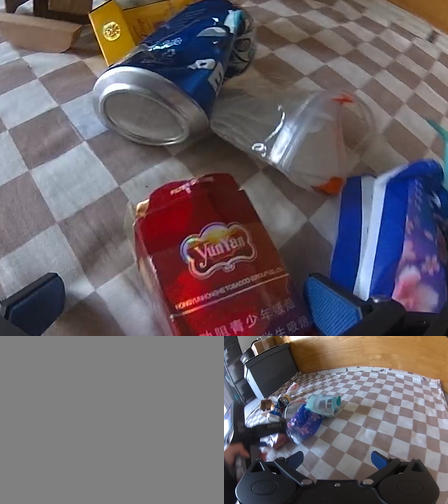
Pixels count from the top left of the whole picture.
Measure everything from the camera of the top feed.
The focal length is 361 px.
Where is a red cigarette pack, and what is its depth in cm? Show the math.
Location: (223, 276)
Endpoints: (152, 304), (276, 249)
Size in the image = √((276 − 152)² + (304 − 249)²) = 136 px
Physical size ≈ 5.4 cm
Depth = focal length × physical size ÷ size in the image = 361 × 5.4 ÷ 136 = 14.3 cm
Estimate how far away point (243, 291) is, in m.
0.128
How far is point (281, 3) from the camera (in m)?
0.384
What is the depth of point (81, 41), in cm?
27.0
